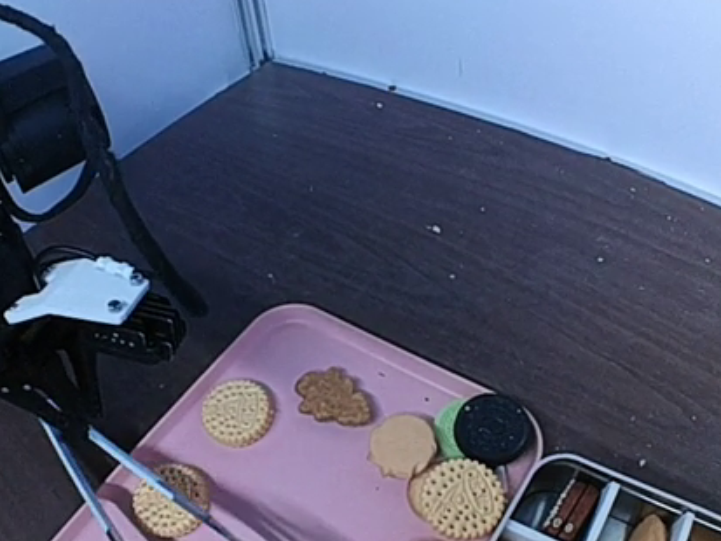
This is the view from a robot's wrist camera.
Camera-to-pixel (494, 187) range (m)?
That's 0.524 metres.
Compute the depth of pixel (503, 454) in camera coordinates. Report lengths in m.
0.321 metres or so.
Measure the straight-line distance from pixel (494, 187) to pixel (196, 61). Report lengths in m.
Estimated: 0.431 metres.
Work out how far pixel (390, 369) is from the camera's viewpoint. Report lengths in m.
Close to 0.395 metres.
If I'm looking through this camera, how far away is pixel (435, 194) (m)?
The camera is 0.525 metres from pixel (435, 194).
What is the depth value of pixel (196, 61) (m)?
Roughly 0.715 metres.
the depth at pixel (245, 276) (m)?
I'd say 0.474 metres.
